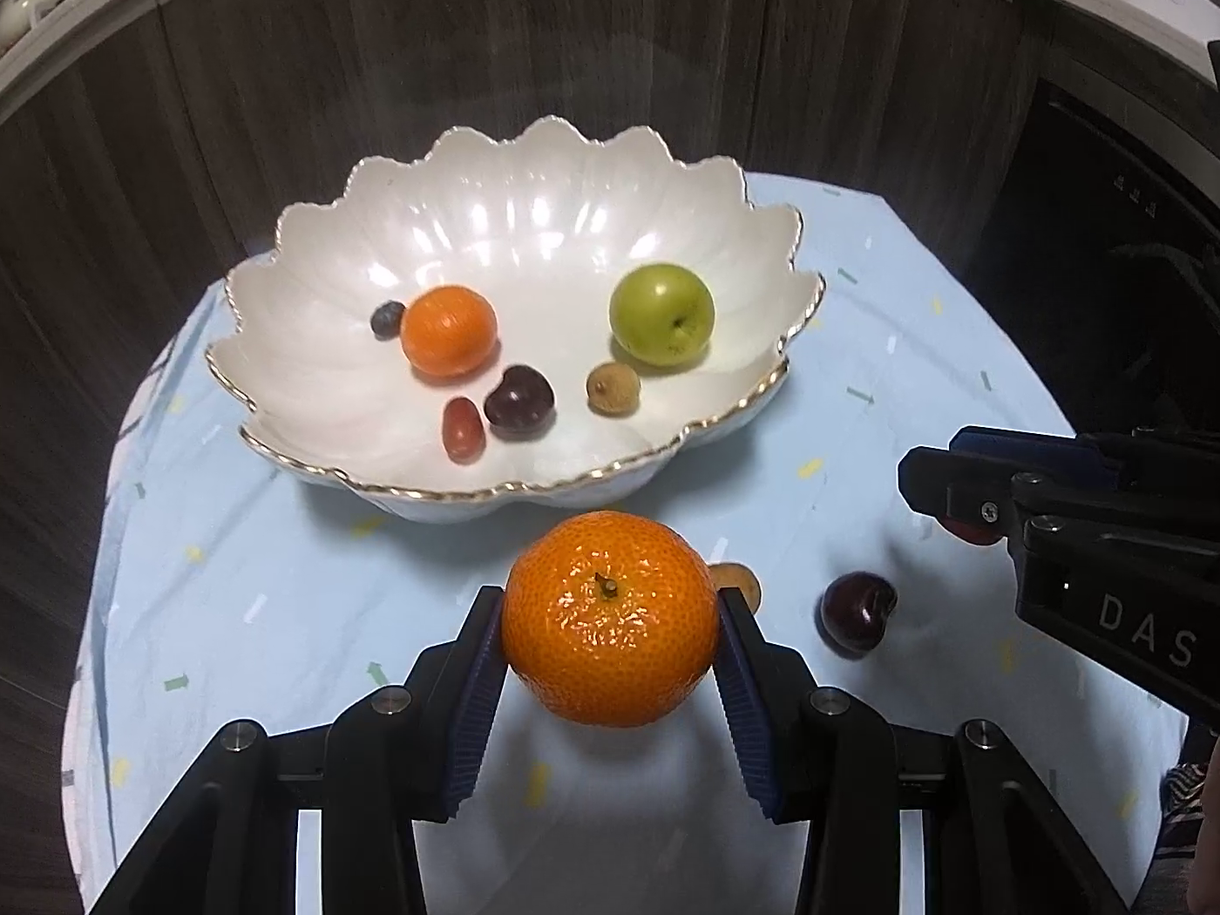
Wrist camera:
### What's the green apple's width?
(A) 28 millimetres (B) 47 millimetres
(B) 47 millimetres

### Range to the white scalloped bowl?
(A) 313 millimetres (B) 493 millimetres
(A) 313 millimetres

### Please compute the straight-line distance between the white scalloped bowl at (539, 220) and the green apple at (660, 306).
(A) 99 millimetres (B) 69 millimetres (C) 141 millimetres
(C) 141 millimetres

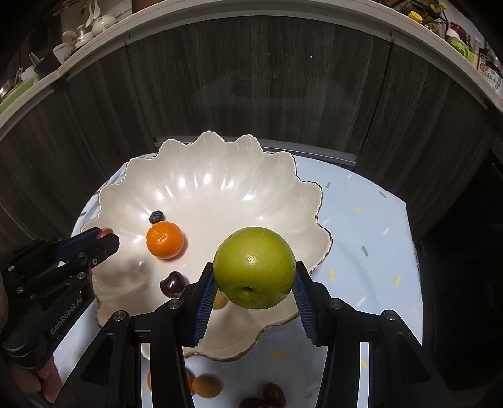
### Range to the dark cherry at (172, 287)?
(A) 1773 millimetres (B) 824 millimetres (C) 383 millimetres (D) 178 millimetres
(D) 178 millimetres

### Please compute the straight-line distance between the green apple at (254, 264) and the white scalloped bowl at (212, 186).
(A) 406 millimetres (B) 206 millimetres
(B) 206 millimetres

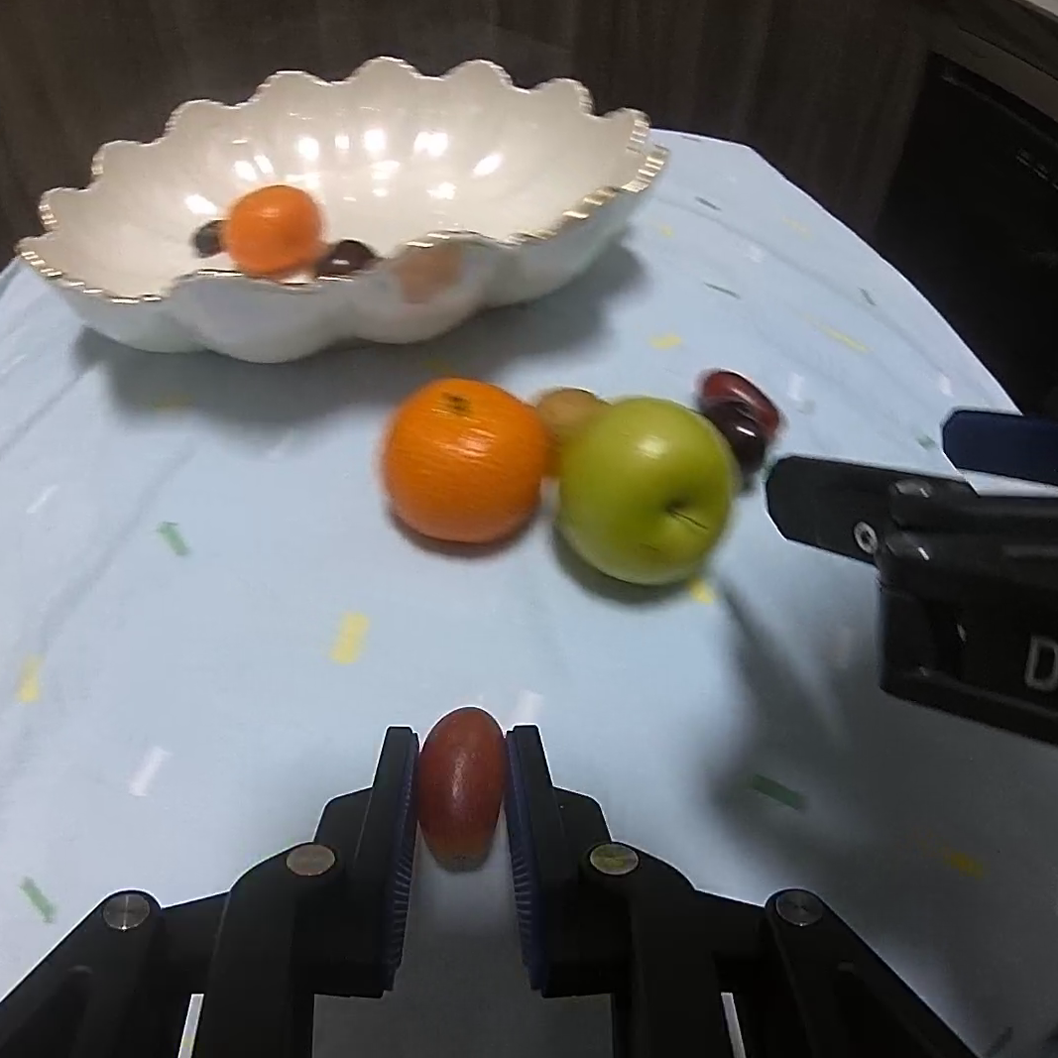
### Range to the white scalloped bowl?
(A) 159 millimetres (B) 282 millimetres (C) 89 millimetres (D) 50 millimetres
(B) 282 millimetres

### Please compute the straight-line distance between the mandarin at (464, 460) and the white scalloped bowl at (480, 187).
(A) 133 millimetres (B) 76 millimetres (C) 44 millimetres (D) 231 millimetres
(D) 231 millimetres

